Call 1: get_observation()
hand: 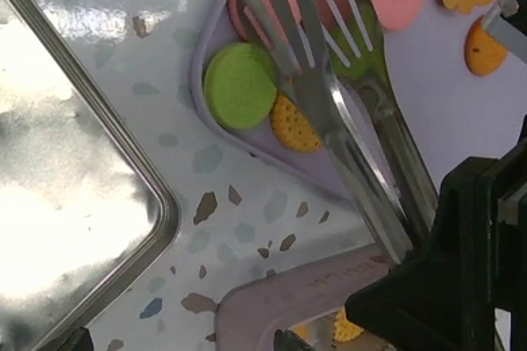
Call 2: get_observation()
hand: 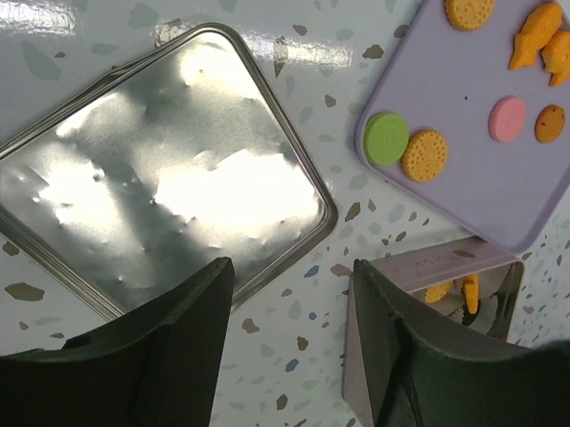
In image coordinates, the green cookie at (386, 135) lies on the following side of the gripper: right.
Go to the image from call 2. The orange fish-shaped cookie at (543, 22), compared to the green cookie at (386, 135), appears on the right side in the image.
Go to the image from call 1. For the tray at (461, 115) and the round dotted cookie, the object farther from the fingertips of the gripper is the tray.
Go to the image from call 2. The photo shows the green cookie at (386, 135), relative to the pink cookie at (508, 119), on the left.
